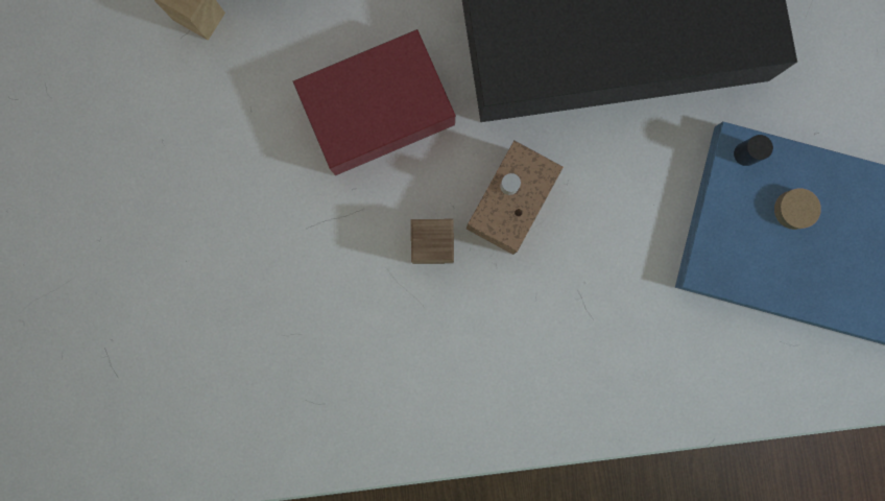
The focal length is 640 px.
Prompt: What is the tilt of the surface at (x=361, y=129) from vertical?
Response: 90°

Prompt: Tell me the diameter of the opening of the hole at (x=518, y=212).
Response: 0.2 inches

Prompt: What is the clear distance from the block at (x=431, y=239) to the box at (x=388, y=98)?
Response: 2.0 inches

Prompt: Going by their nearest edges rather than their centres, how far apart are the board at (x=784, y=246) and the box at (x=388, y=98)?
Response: 6.8 inches

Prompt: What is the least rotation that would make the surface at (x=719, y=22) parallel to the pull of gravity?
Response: 90°

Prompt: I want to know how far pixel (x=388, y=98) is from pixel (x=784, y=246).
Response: 10.8 inches

